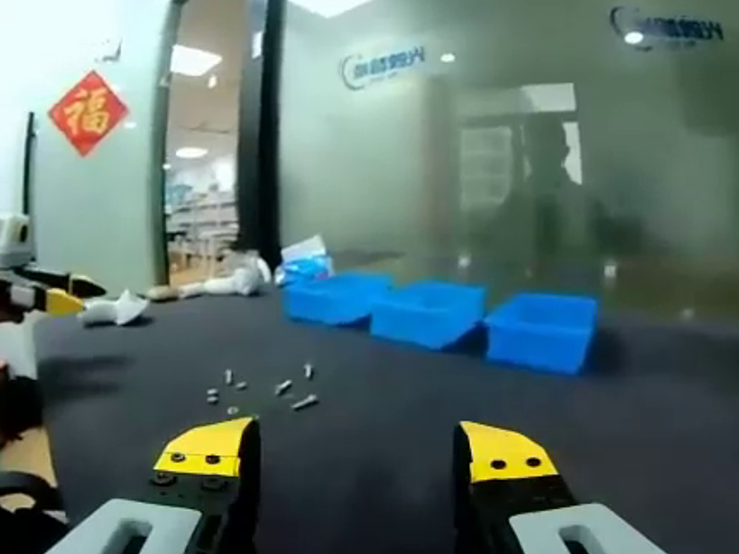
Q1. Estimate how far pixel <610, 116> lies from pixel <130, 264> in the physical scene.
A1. ~1941 millimeters

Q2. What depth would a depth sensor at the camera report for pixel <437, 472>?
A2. ~218 millimeters

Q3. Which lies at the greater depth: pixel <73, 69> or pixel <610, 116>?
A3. pixel <73, 69>

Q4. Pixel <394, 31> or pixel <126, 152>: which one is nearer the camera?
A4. pixel <394, 31>

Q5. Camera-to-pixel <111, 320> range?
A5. ~505 millimeters

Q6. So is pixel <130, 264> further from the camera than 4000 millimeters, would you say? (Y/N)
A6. N

